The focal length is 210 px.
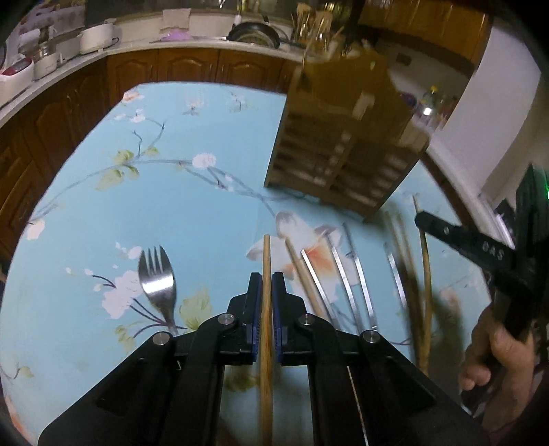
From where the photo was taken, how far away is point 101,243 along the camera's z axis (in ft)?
0.503

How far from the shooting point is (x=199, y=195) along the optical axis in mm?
215

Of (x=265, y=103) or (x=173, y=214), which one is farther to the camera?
(x=265, y=103)

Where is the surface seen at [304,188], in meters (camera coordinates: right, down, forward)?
(0.046, -0.042, 0.236)

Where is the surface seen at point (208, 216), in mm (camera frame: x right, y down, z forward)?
(-54, -9, 201)

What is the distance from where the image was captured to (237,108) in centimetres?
36.0

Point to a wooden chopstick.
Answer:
(266, 254)

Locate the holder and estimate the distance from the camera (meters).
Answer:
(343, 151), 0.189 meters

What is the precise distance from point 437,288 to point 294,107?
296 millimetres

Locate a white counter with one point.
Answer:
[172,45]

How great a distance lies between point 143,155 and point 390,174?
0.971 feet

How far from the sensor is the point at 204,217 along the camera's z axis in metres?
0.200

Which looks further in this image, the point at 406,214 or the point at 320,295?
the point at 406,214

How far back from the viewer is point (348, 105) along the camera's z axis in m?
0.201

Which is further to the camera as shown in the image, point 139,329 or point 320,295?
point 320,295

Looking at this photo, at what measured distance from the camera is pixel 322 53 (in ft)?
3.745

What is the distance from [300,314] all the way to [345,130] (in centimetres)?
16.5

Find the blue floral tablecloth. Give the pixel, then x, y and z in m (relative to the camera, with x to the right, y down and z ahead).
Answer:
[192,206], at (-0.072, -0.019, 0.204)

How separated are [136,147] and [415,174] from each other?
56.1 centimetres

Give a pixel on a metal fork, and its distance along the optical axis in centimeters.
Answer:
(157, 285), 14.9 centimeters

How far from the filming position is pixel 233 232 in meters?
0.197

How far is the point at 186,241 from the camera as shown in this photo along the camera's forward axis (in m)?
0.180
